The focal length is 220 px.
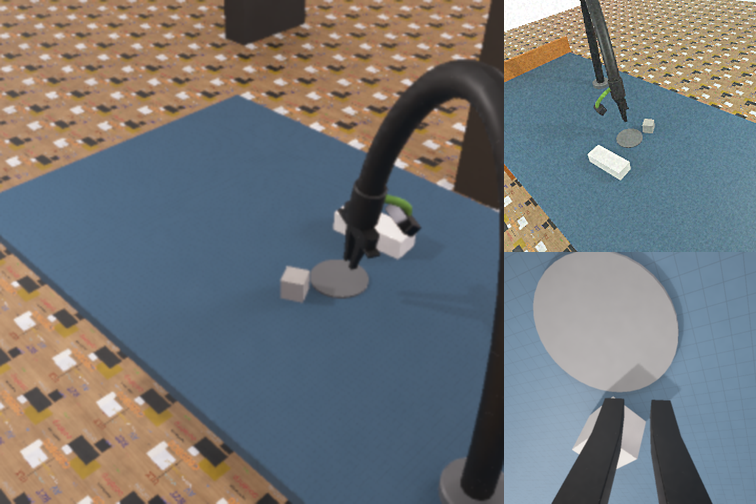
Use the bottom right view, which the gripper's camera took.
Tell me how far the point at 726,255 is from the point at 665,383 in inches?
3.62

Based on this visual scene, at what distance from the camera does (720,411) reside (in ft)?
0.56

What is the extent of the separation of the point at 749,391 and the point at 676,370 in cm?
5.6

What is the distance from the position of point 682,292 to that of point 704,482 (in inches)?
8.19

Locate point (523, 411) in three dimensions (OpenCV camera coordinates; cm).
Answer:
(-11.3, 3.6, 23.4)

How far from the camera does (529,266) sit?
5.43 inches

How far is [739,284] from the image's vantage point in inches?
4.53

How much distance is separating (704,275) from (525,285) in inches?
4.49

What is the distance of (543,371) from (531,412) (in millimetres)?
65

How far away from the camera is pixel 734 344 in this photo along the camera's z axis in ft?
0.45

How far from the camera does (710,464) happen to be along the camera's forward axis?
0.21 metres

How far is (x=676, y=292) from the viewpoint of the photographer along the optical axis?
126 millimetres

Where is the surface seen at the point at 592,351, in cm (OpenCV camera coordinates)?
(-2.8, -2.0, 16.1)

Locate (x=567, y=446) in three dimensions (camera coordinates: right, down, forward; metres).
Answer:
(-0.072, 0.079, 0.255)

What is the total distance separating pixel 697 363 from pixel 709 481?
0.15 metres

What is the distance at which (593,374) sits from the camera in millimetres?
174

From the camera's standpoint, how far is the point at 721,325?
13.0 centimetres

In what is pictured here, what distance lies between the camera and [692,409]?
0.18 metres
